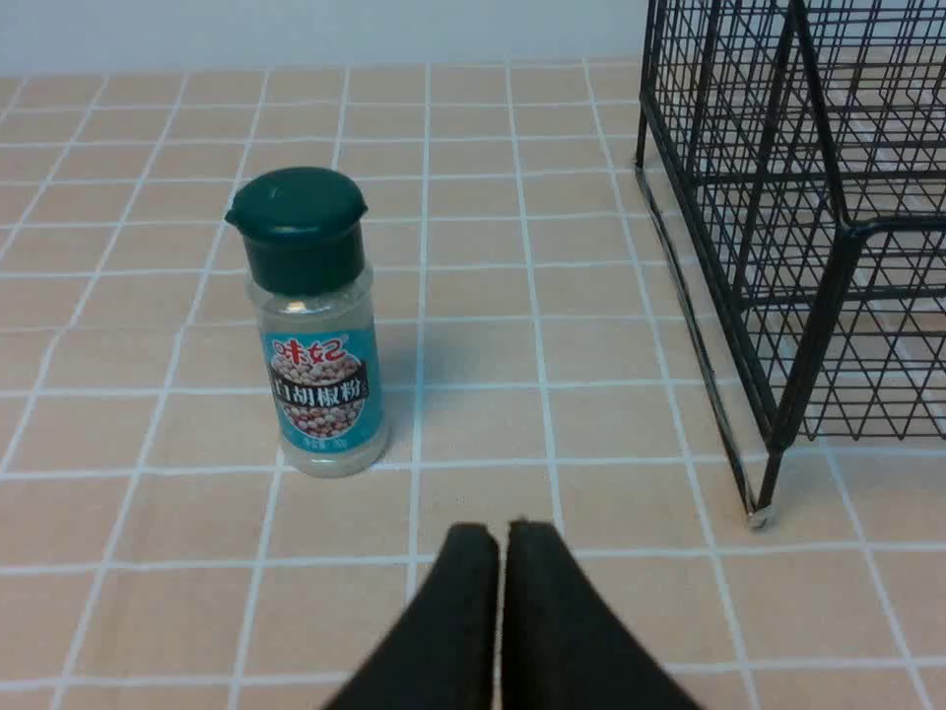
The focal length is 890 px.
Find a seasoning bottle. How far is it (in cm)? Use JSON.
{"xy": [298, 210], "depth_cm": 24.9}
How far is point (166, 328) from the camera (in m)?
0.365
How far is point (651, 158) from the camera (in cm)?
47.0
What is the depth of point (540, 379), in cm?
34.3
